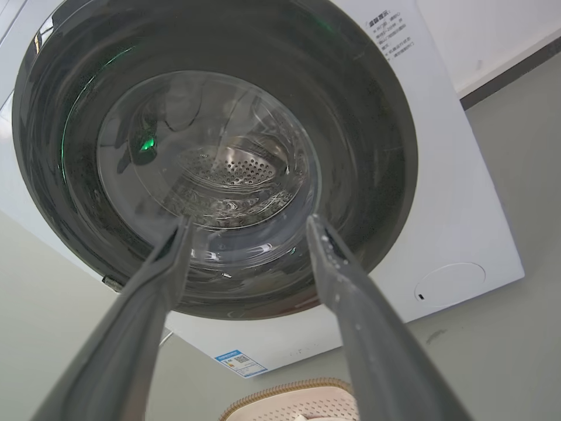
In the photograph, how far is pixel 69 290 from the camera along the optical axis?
3.297 feet

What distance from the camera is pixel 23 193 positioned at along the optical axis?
15.02 inches

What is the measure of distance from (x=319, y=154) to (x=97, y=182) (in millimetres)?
297

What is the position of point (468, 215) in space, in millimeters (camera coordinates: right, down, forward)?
(255, 7, 422)

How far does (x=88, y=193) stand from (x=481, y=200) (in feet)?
1.737

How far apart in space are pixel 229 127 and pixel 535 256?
574 millimetres

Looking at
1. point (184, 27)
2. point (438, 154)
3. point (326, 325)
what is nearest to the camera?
point (184, 27)

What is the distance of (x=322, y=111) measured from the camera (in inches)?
11.84

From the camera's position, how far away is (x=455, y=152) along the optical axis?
0.356 metres

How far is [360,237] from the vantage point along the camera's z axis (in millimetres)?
384

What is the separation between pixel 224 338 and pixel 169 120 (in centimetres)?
46.1

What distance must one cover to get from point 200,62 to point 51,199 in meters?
0.277

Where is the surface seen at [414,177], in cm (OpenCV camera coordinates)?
(14.1, -3.6, 32.5)

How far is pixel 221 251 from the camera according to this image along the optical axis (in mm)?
471

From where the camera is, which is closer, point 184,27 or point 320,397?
point 184,27

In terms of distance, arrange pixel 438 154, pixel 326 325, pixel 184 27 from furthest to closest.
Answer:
pixel 326 325 > pixel 438 154 > pixel 184 27

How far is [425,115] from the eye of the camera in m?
0.323

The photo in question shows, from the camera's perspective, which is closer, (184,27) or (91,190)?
(184,27)

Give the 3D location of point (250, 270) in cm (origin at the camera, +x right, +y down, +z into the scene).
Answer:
(-5.1, 9.6, 46.3)

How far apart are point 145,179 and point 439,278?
1.616ft

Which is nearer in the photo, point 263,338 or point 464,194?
point 464,194

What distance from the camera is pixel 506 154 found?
717 millimetres

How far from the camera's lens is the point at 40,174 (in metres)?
0.331
